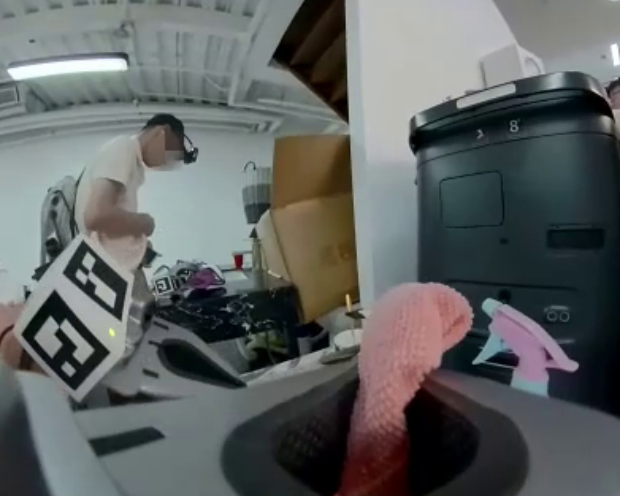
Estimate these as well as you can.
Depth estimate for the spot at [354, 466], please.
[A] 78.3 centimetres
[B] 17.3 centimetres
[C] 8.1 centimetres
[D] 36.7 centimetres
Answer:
C
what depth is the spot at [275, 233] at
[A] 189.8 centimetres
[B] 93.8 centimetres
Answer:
B
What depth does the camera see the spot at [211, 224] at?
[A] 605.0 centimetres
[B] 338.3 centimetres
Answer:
B
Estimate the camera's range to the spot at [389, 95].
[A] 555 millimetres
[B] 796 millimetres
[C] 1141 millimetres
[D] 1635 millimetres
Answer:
B
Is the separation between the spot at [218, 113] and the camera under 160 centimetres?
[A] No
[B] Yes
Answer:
A
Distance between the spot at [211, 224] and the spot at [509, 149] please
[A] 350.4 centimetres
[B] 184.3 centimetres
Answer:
A
